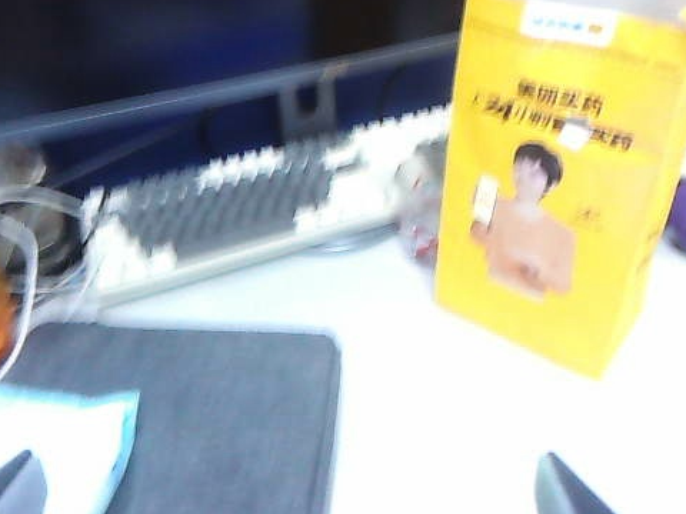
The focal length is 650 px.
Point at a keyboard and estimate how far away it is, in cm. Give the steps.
Position in the image: (167, 230)
Edge pixels: (86, 250), (394, 177)
Apparent span = sqrt((394 - 86)^2 + (250 - 177)^2) = 317 px
Physical span: about 31.8 cm
Distance from the camera = focal length * physical span / apparent span = 650 * 31.8 / 317 = 65.2 cm
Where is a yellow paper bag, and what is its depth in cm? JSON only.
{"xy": [583, 66], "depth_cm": 39.9}
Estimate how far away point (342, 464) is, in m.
0.461
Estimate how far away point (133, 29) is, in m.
0.528
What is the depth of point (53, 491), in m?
0.387
